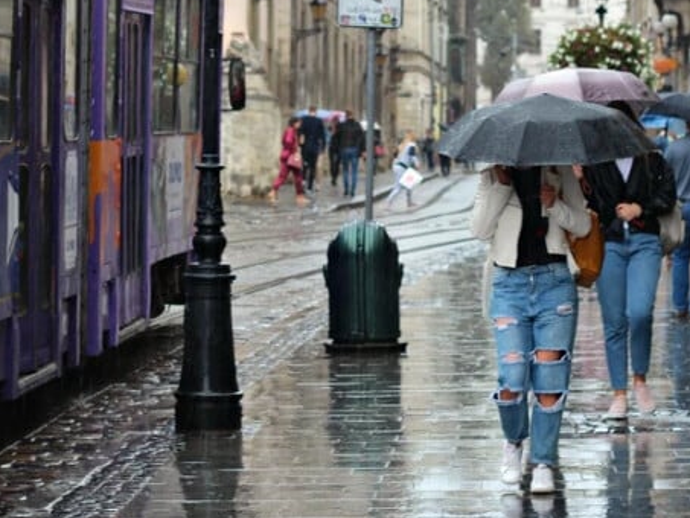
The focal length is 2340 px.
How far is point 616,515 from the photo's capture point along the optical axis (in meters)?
9.45

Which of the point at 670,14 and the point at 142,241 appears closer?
the point at 142,241

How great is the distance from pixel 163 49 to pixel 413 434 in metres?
5.59

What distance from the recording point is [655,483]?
1028 centimetres

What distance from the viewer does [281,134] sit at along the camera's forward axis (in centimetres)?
5223

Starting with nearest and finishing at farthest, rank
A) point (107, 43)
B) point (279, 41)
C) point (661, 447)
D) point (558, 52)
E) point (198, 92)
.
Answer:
point (661, 447), point (107, 43), point (198, 92), point (558, 52), point (279, 41)

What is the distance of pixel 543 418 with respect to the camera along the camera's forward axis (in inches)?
403

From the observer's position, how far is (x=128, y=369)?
16.1 metres

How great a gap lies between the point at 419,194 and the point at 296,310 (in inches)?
1342

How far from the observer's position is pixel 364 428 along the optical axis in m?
12.1

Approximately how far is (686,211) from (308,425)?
23.0 ft

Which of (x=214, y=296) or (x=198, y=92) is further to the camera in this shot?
(x=198, y=92)

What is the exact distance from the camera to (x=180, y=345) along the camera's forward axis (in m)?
17.9

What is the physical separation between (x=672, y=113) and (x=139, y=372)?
471 cm

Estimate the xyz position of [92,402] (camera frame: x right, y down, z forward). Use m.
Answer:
(-1.52, 0.86, 14.08)

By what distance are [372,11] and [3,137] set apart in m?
5.09

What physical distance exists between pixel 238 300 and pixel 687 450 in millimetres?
10730

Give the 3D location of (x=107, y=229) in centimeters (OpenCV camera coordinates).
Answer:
(-149, -19, 1471)

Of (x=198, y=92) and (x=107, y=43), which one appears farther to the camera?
(x=198, y=92)

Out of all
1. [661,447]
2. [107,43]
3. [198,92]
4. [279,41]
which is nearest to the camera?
[661,447]

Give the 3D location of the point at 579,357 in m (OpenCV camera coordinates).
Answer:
(1.60, 0.67, 15.98)

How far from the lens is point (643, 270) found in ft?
41.7

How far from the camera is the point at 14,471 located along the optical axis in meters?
11.3
